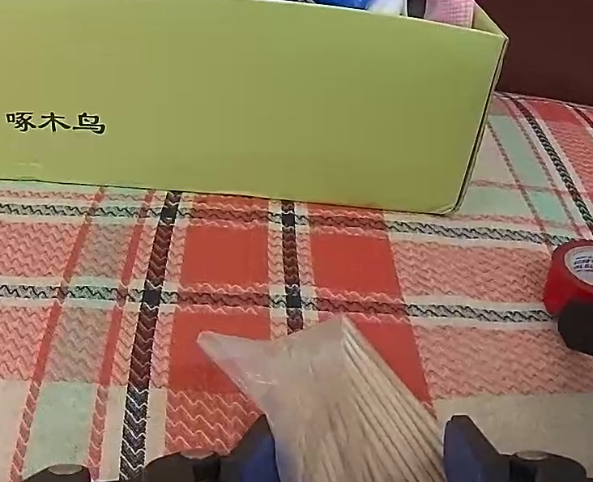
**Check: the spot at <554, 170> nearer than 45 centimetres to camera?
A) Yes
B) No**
A) Yes

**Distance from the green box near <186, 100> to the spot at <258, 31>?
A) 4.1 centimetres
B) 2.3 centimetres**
A) 4.1 centimetres

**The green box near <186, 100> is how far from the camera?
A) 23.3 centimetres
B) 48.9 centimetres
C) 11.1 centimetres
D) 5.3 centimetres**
A) 23.3 centimetres

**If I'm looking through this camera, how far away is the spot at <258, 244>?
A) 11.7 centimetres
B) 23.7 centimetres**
B) 23.7 centimetres

